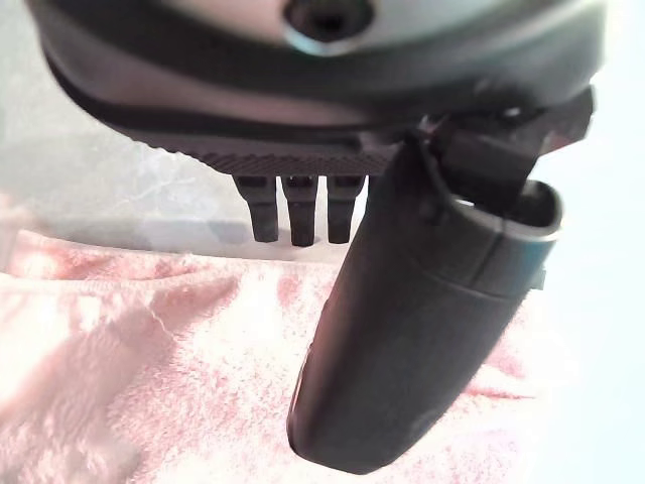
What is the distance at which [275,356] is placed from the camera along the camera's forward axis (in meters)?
0.159

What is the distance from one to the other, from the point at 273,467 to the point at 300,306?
77 millimetres

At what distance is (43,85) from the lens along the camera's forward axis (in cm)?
16.3

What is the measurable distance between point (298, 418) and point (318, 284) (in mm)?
92

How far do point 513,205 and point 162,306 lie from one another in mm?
172

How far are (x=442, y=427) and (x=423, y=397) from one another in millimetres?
104

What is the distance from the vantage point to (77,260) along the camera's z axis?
172 mm

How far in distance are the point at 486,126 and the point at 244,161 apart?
0.175 feet

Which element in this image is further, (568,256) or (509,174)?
(568,256)

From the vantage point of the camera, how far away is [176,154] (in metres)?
0.172

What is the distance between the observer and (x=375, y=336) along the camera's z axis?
6.4 centimetres

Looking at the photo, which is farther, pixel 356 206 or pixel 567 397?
pixel 567 397

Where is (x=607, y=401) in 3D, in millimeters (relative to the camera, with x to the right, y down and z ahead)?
(202, 106, 214)

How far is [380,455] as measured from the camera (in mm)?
76

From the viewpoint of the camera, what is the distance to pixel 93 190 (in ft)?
0.572

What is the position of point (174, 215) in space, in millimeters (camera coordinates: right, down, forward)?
(-87, -22, 179)

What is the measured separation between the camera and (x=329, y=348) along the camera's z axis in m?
0.077

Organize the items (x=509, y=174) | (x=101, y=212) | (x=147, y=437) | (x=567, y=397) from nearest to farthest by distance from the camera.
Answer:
(x=509, y=174) → (x=147, y=437) → (x=101, y=212) → (x=567, y=397)

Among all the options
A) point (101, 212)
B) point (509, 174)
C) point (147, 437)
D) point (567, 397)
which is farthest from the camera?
point (567, 397)

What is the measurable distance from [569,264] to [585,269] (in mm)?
11

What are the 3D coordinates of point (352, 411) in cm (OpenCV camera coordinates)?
(0.7, 3.9, 7.4)

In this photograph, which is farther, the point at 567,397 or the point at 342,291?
the point at 567,397

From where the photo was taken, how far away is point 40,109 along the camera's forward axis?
0.542ft
